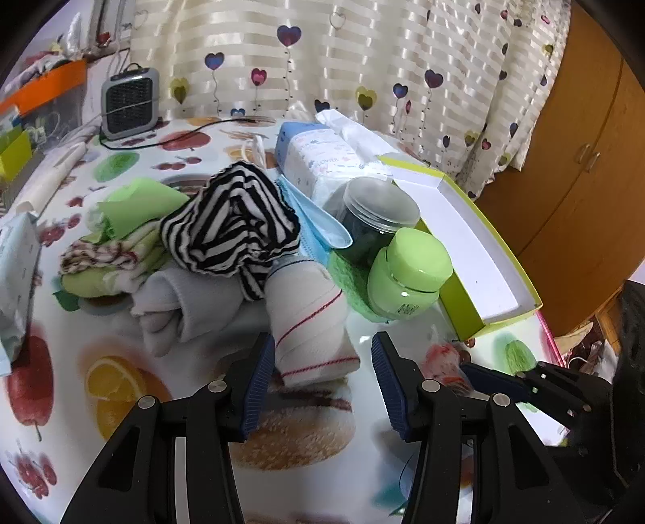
The depth of point (194,179) exceeds that of point (282,240) by 4.6 inches.
Point (338,456) sits 4.9 inches from the camera.
distance from point (194,179) to point (380,306) is roughly 9.9 inches
As the crow flies, point (186,399) to point (338,456) is 4.0 inches.
The actual distance between point (282,240) and point (391,312) is close to 4.0 inches.
Of point (531,323) and point (380,306), nearest the camera position is point (380,306).
Out of point (186,399) and point (391,312), closest to the camera is point (186,399).
